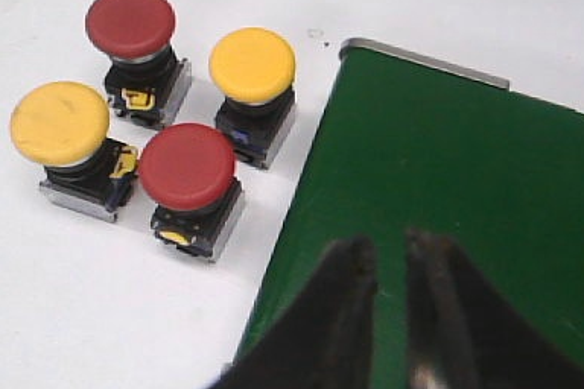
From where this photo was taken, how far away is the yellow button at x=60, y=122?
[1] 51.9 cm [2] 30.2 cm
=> 2
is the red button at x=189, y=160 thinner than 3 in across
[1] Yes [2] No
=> 1
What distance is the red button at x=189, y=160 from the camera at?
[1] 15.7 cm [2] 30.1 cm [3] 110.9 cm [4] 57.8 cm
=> 2
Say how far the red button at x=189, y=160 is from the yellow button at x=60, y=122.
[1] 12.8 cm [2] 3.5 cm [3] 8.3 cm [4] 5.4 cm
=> 4
